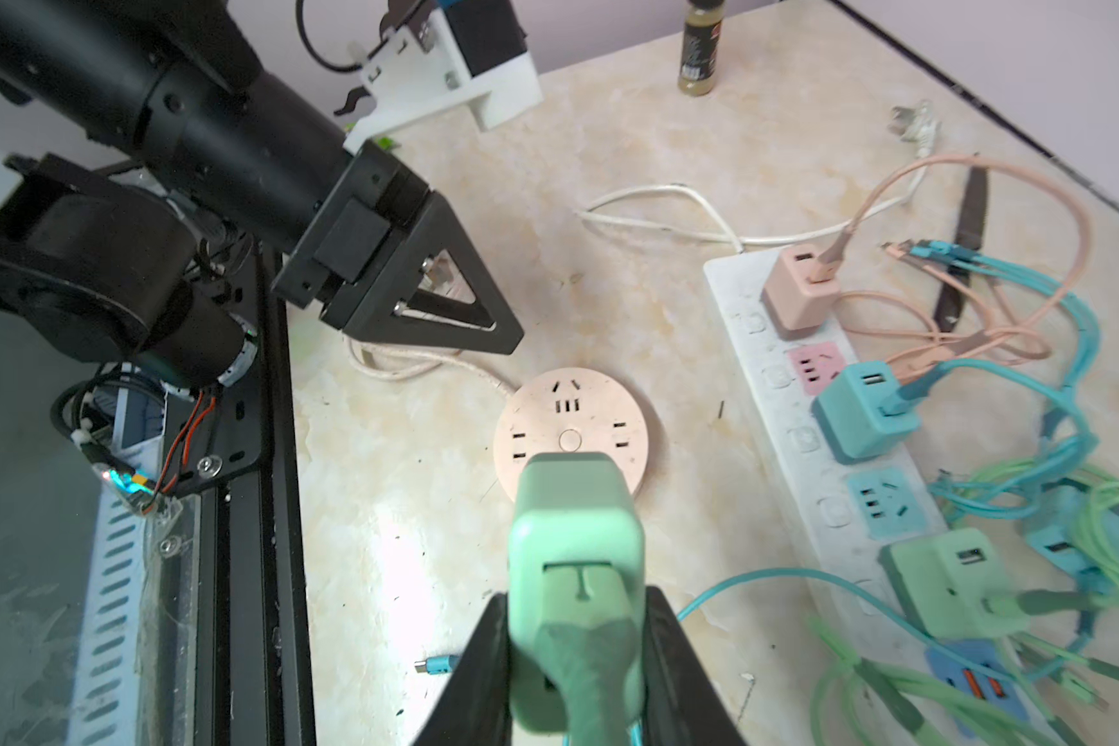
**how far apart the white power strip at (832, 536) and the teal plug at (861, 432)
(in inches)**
2.3 inches

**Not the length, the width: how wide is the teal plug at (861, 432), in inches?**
1.9 inches

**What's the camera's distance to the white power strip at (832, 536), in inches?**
9.6 inches

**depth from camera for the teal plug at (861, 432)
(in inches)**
9.2 inches

